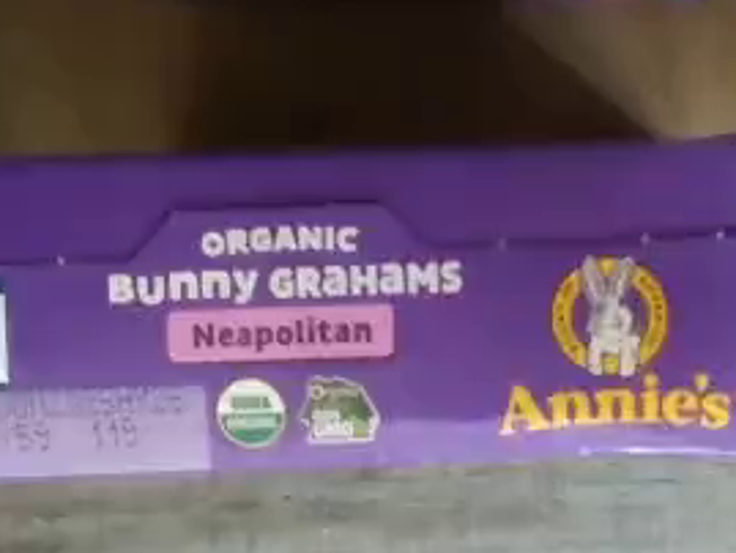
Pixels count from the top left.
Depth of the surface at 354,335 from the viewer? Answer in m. 0.226 m
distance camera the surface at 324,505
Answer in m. 0.505 m
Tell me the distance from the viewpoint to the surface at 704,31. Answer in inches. 16.4 in
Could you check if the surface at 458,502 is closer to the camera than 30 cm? no
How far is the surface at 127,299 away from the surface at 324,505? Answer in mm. 284 mm
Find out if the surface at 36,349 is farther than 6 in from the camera yes
